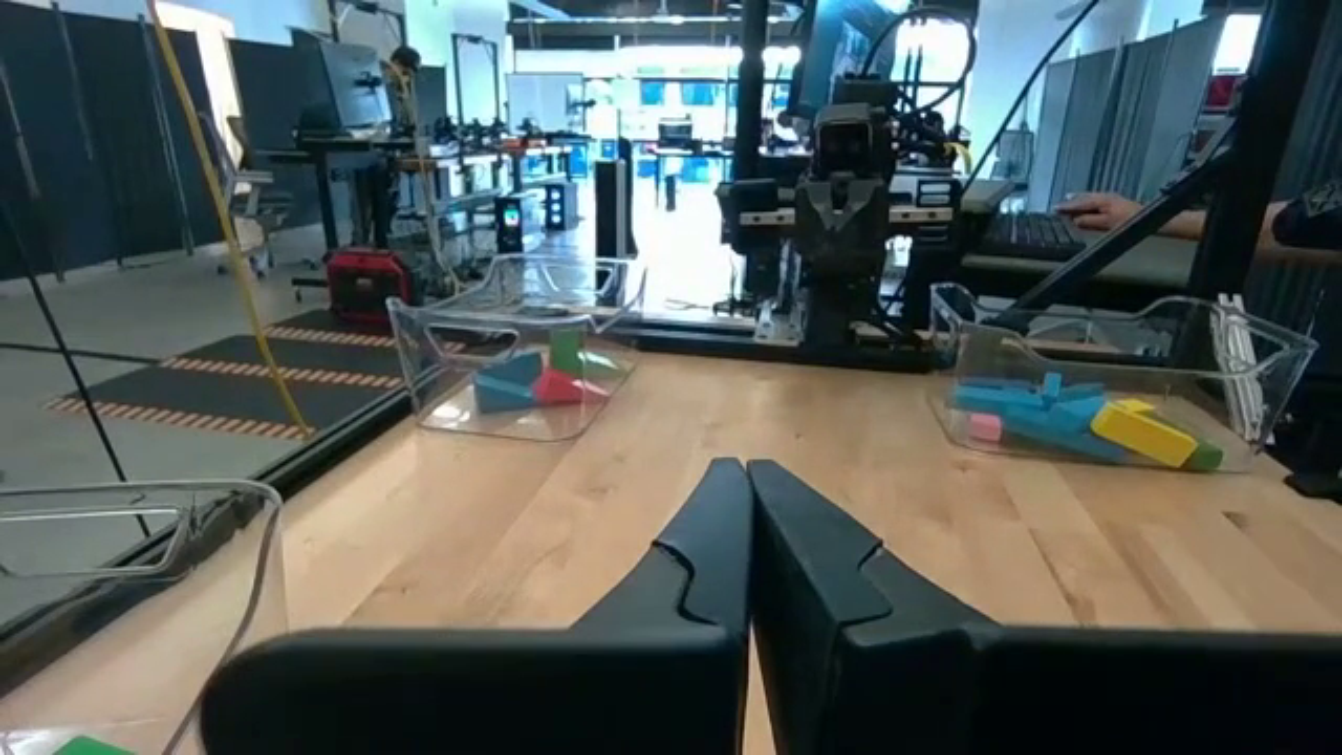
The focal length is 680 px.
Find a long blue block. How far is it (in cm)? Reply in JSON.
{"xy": [500, 397], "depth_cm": 60.9}
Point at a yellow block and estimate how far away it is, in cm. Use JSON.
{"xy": [1124, 426], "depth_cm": 53.4}
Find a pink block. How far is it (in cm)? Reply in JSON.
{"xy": [986, 422], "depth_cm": 56.9}
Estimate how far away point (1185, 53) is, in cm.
295.8
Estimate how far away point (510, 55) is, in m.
4.582
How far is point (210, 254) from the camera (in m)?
5.204
